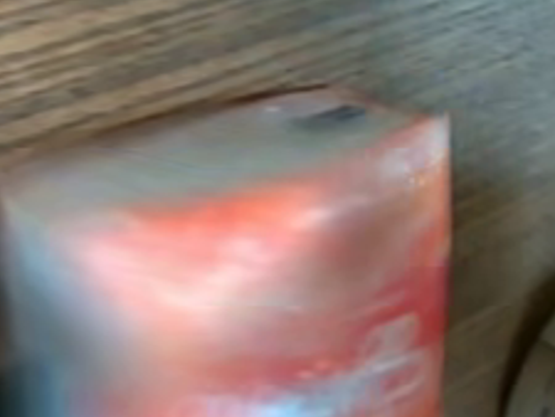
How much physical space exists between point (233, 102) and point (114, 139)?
0.060 feet

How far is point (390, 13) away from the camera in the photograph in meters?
0.123

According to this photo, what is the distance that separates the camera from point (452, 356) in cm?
15.7

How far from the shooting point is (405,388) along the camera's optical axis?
0.378 feet

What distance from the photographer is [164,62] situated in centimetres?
11.0

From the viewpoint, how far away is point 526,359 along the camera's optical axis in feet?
0.536

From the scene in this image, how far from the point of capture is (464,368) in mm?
159

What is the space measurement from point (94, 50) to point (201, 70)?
1.5cm

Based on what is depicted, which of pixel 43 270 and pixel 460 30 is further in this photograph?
pixel 460 30

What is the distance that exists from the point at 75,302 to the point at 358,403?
0.140ft

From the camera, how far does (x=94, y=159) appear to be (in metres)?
0.103

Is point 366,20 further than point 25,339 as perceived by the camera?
Yes

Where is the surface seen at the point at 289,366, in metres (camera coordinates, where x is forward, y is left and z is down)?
(0.103, -0.002, 0.020)

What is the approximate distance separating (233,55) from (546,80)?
0.063m

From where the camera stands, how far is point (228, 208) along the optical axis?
0.301 ft

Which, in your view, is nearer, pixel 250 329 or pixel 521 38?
pixel 250 329

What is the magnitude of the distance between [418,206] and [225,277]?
0.090 feet

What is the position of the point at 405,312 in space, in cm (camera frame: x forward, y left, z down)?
(10.9, -1.8, 1.4)

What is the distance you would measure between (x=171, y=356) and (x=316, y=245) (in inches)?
0.82

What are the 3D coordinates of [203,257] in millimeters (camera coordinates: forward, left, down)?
(92, 8, 5)

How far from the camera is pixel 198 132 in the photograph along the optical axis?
10.8cm
